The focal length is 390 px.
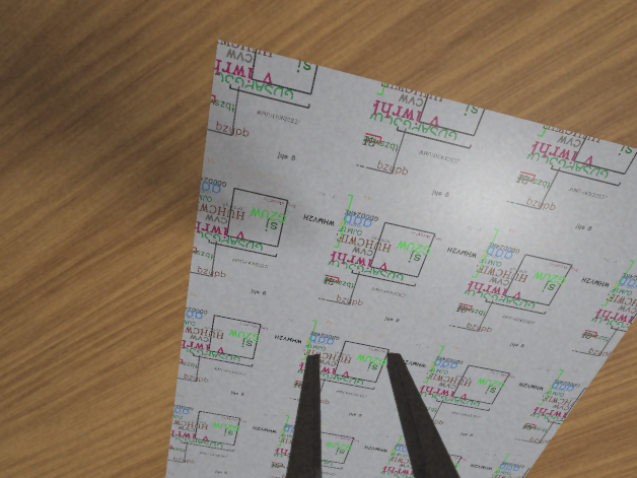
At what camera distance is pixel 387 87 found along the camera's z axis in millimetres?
145

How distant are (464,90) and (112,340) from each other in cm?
19.5

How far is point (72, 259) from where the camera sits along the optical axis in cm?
17.6

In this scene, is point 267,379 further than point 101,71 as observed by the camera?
Yes

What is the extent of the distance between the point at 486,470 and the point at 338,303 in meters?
0.148

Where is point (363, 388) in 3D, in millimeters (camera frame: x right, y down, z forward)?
(24, 79, 207)

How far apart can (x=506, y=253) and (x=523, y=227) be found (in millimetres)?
13

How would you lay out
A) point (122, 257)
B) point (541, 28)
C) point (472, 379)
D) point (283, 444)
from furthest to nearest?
point (283, 444), point (472, 379), point (122, 257), point (541, 28)

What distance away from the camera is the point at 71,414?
0.710ft

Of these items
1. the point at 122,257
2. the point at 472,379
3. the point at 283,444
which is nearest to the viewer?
the point at 122,257

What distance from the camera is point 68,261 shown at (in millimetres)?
176

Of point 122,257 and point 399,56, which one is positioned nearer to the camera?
point 399,56

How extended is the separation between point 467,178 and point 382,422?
14.1 cm

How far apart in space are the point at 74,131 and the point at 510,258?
0.189 m

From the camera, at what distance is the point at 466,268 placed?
177 millimetres

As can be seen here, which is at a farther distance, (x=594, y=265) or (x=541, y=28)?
(x=594, y=265)

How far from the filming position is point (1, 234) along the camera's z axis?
0.171 meters

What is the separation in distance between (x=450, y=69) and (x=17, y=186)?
0.178 meters

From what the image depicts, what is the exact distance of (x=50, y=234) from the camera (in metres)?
0.171

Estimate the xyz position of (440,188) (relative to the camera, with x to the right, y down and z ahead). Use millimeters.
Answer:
(50, -21, 161)

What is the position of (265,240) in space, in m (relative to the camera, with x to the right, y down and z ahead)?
(-0.023, 0.000, 0.171)

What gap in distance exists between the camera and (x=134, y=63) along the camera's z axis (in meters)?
0.142

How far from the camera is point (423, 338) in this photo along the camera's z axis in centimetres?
19.3
